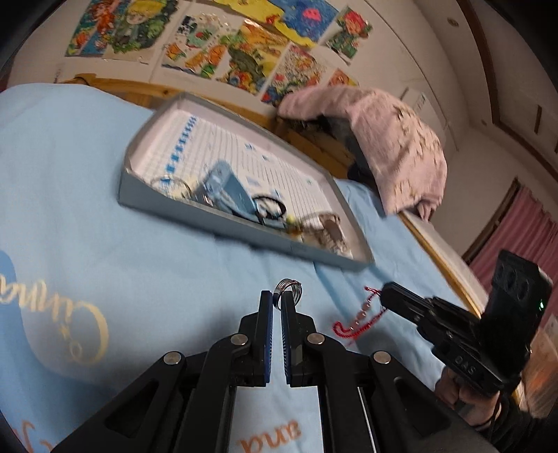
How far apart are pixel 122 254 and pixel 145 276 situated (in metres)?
0.025

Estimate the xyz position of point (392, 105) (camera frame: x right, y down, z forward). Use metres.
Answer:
(0.372, -0.439, 0.506)

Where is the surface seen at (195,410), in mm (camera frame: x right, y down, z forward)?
(-23, 48, 44)

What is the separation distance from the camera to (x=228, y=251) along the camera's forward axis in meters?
0.198

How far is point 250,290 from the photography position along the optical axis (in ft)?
0.611

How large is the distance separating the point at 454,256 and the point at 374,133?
1.633ft

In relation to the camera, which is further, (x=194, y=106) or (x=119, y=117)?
(x=194, y=106)

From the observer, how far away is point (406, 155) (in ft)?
1.528

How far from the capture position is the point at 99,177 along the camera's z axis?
13.4 centimetres

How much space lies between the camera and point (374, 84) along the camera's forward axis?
101.4cm

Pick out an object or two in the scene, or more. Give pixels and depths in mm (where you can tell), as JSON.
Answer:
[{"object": "bracelet", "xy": [356, 322]}, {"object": "grey tray", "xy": [209, 218], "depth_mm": 176}, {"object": "blue bedsheet", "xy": [105, 244], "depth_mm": 120}, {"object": "small silver ring", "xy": [286, 285]}, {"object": "pink flowered cloth", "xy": [384, 139], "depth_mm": 508}, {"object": "black hair tie", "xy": [270, 206]}]

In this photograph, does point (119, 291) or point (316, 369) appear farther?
point (119, 291)

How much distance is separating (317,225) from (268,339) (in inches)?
10.06

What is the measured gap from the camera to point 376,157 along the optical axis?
1.727 ft

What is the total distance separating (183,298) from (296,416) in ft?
0.395

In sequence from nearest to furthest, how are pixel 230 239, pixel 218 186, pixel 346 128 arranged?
pixel 218 186 < pixel 230 239 < pixel 346 128

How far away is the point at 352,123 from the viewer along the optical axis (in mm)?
564

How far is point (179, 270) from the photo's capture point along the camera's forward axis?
15.3cm
